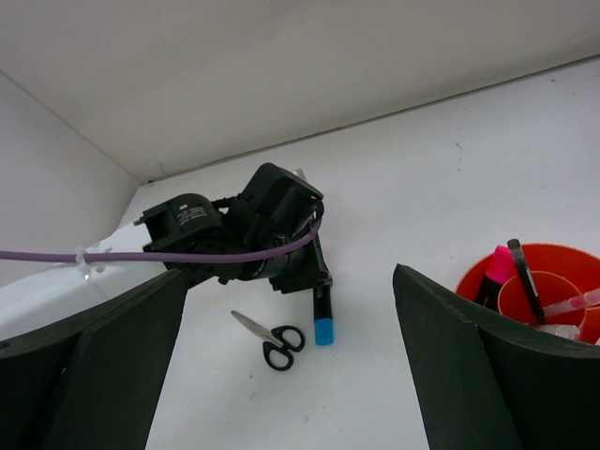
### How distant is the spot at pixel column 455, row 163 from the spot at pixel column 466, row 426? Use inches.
21.7 inches

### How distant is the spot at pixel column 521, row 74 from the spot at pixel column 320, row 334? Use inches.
21.4 inches

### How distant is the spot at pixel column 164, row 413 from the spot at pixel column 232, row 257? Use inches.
15.0 inches

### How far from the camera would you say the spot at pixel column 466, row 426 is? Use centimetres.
8.4 centimetres

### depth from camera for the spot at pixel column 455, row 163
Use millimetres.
577 millimetres

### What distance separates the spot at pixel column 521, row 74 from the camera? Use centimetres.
61.7 centimetres

